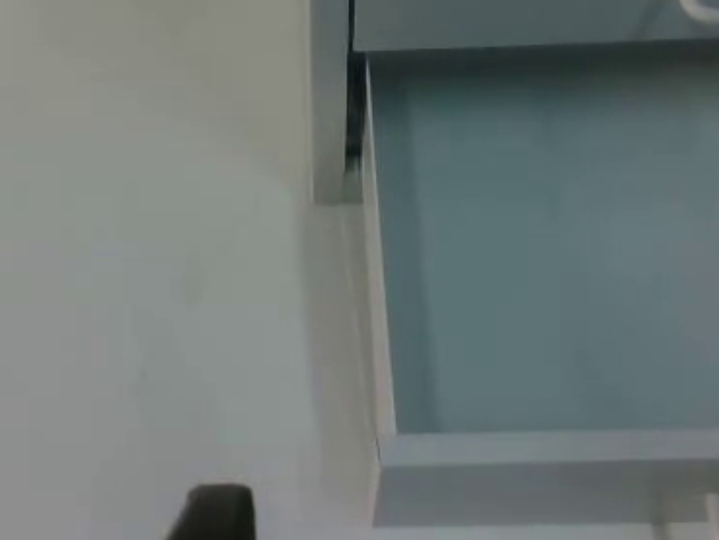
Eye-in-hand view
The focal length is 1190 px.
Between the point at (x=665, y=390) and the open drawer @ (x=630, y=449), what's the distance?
~0.093m.
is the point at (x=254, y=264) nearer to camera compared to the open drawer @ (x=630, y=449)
No.
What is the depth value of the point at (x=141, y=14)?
~0.637m.
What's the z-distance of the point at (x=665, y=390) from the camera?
~0.507m.
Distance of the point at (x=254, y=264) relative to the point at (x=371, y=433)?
~0.100m.
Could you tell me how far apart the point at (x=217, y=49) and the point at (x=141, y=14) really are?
~0.050m.
